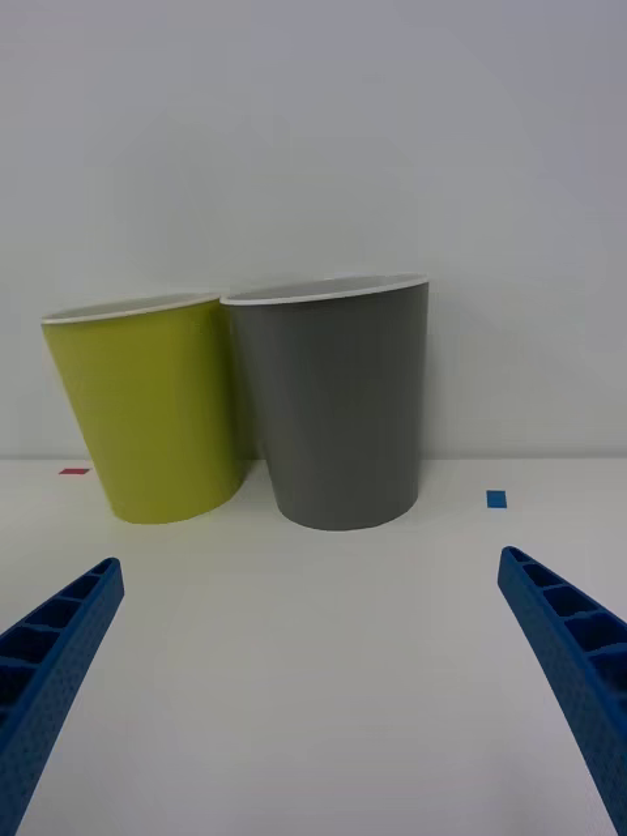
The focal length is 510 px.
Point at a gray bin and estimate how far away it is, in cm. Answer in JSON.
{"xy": [336, 393], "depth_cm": 44.6}
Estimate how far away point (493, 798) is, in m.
0.254
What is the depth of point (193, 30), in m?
0.520
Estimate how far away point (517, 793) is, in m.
0.255
